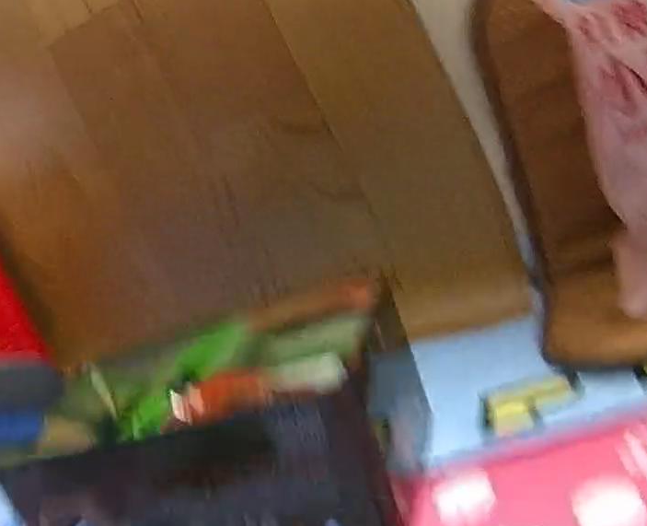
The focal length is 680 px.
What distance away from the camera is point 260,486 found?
275 mm

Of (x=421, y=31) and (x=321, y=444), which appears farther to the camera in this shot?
(x=421, y=31)

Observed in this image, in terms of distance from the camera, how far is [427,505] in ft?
0.962

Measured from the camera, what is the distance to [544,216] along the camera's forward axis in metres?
0.463

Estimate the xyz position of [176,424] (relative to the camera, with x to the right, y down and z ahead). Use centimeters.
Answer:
(-6.1, 6.7, 27.6)

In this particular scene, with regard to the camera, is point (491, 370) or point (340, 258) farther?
point (340, 258)

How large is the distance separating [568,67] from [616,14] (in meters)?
0.087

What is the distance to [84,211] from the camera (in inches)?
21.88

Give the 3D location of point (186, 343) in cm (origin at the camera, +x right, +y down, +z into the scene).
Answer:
(-7.9, 4.6, 39.1)

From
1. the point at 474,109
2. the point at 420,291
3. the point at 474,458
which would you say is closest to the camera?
the point at 474,458

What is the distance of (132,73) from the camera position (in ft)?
1.615

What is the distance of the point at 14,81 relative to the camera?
0.522 metres

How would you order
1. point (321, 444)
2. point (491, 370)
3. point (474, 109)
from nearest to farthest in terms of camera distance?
point (321, 444), point (491, 370), point (474, 109)

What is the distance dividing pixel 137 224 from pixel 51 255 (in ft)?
0.329

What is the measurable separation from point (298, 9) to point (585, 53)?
192 mm

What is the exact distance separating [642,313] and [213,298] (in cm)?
33.7

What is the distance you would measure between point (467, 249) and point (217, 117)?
0.203 metres

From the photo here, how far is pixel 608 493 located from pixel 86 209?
45.7 cm

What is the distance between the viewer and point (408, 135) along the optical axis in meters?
0.470

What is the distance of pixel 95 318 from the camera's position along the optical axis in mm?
595

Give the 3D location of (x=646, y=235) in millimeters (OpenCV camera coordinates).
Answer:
(191, -22, 373)

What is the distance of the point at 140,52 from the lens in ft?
1.587

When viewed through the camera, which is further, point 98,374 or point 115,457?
point 98,374
